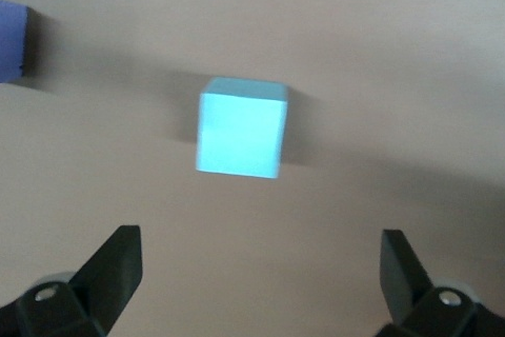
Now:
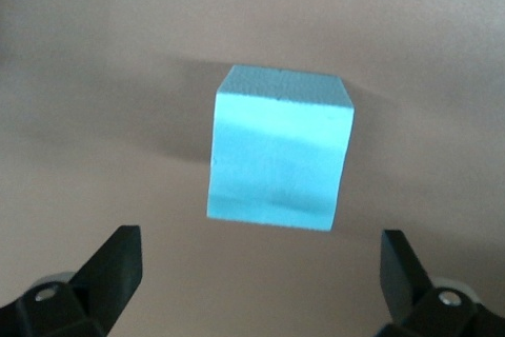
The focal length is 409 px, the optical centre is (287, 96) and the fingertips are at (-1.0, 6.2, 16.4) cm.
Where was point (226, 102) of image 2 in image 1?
[207, 99]
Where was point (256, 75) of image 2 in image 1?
[229, 83]
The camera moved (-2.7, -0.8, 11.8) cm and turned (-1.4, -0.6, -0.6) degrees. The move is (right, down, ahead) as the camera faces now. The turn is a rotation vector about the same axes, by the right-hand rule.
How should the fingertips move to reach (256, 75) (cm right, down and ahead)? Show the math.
Same point in image 1: (229, 83)
Lens distortion: small
Corrected for the turn = (229, 83) rotated by (1.4, 0.6, 0.6) degrees = (233, 72)
Disparity in x = 233 − 256 = -23 px
Pixels from centre = 233 − 287 = -54 px
Depth = (focal length × move right − pixels from centre × move ahead) ÷ disparity = (409 × (-2.7) − (-54) × 11.8) ÷ (-23) = (-1104.3 − (-637.2)) ÷ (-23) = -467.1 ÷ (-23) = 20.3 cm
Right of the camera = (x − centre x) × depth ÷ focal length = (256 − 287) × 20.3 ÷ 409 = -1.5 cm
Down from the camera = (y − centre y) × depth ÷ focal length = (75 − 96) × 20.3 ÷ 409 = -1.0 cm
Offset = (right, down, depth) − fingertips = (-1.5, -1.0, 20.3) − (-1.0, 6.2, 16.4) = (-0.5, -7.2, 3.9) cm
Between the fingers? no
